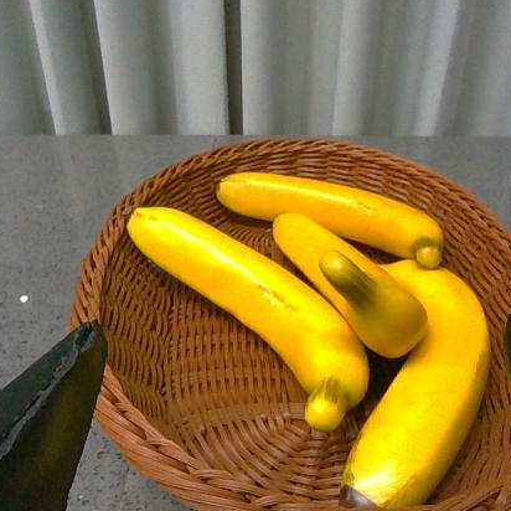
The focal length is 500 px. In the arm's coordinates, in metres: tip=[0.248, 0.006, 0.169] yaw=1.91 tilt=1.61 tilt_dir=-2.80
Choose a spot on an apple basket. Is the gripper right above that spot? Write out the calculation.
Apple basket: pixel (201, 406)
Going straight down, the gripper lands: below the picture
Gap right in the picture ≈ -0.037 m
Gap up in the picture ≈ 0.106 m
Picture right, in the arm's axes = (cos(yaw), sin(yaw)) = (cos(1.91), sin(1.91)) = (-0.333, 0.943)
Picture up, in the arm's axes = (-sin(yaw), cos(yaw)) = (-0.943, -0.333)
Move = gap right × picture right + gap up × picture up = -0.037 × (-0.333, 0.943) + 0.106 × (-0.943, -0.333) = (-0.088, -0.070) m
Target = tip + move = (0.248, 0.006) + (-0.088, -0.070) = (0.160, -0.064) m
Distance to move = √((-0.088)² + (-0.070)²) = 0.112 m
Lined up (within 0.02 m)? 0.112 ≥ 0.02, so no
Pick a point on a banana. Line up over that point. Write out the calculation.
Banana: pixel (217, 266)
Going straight down, the gripper lands: below the picture
Gap right in the picture ≈ -0.030 m
Gap up in the picture ≈ 0.171 m
Picture right, in the arm's axes = (cos(yaw), sin(yaw)) = (cos(1.91), sin(1.91)) = (-0.333, 0.943)
Picture up, in the arm's axes = (-sin(yaw), cos(yaw)) = (-0.943, -0.333)
Move = gap right × picture right + gap up × picture up = -0.030 × (-0.333, 0.943) + 0.171 × (-0.943, -0.333) = (-0.151, -0.085) m
Target = tip + move = (0.248, 0.006) + (-0.151, -0.085) = (0.097, -0.079) m
Distance to move = √((-0.151)² + (-0.085)²) = 0.173 m
Already lined up (within 0.02 m)? 0.173 ≥ 0.02, so no
